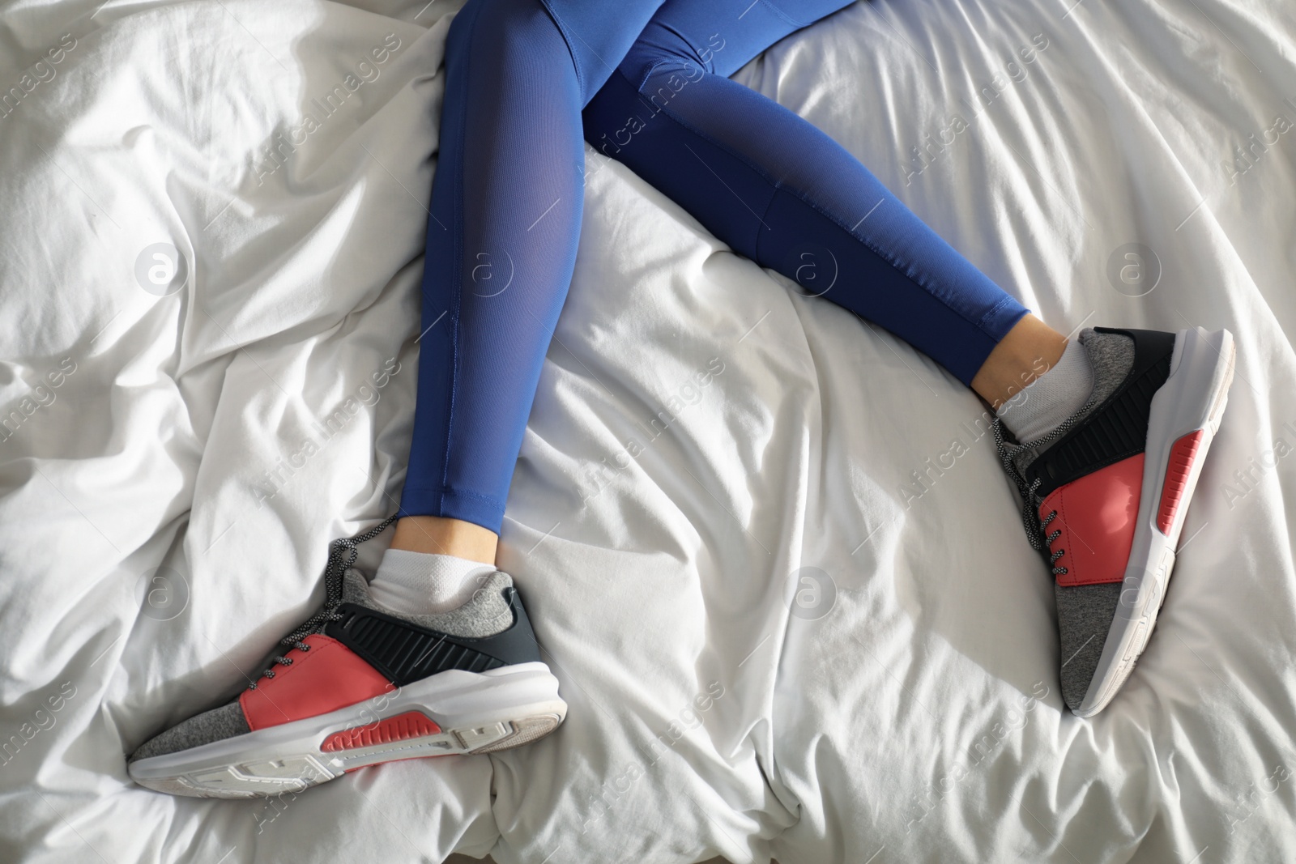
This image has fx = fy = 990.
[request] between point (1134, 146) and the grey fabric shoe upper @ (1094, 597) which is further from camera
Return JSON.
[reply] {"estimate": "point (1134, 146)"}
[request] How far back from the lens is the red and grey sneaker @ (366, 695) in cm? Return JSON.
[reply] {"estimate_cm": 58.3}
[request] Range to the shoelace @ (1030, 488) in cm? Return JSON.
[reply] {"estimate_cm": 65.6}
